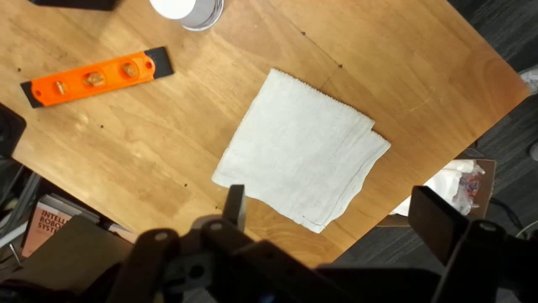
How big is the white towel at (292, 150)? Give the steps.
Actual size: about 21.5 cm
Edges: (240, 123), (361, 185)
Size in pixels = sqrt((361 - 240)^2 + (185 - 123)^2) = 136 px
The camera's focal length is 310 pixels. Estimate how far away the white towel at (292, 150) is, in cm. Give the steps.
Depth = focal length * actual size / size in pixels = 310 * 21.5 / 136 = 49.0 cm
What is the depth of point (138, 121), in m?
0.484
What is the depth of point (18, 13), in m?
0.431
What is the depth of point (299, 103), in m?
0.453
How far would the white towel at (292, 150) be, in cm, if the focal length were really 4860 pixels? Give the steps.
Depth = focal length * actual size / size in pixels = 4860 * 21.5 / 136 = 768.3 cm
